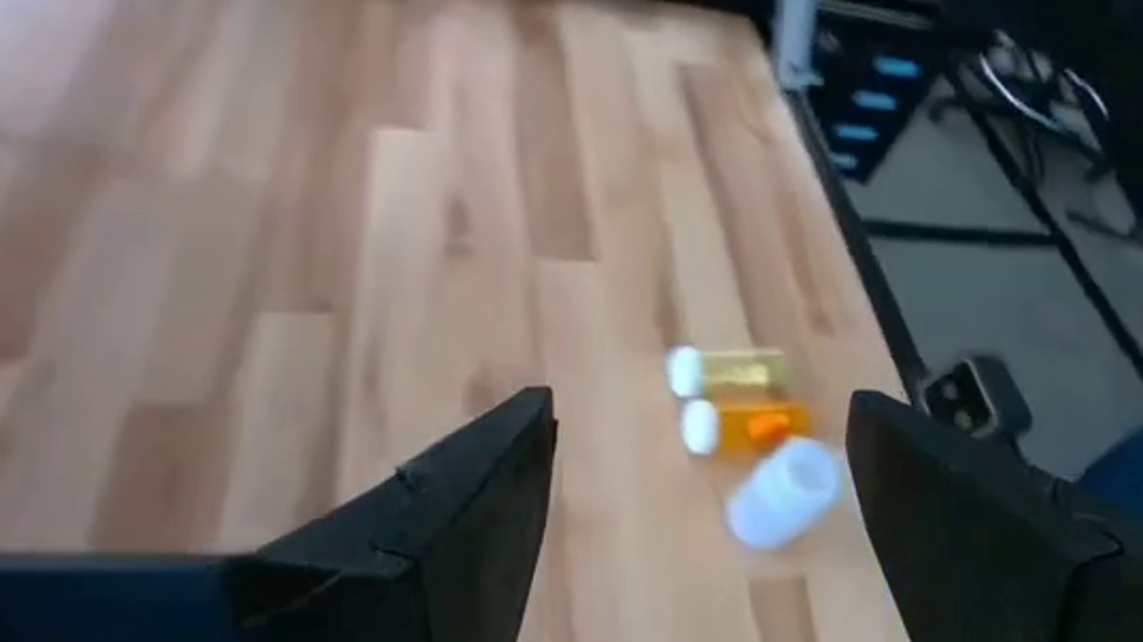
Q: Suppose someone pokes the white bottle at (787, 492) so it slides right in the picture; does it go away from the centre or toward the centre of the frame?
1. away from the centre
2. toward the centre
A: 1
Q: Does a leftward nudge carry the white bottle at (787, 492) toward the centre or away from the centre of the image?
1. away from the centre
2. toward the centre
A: 2
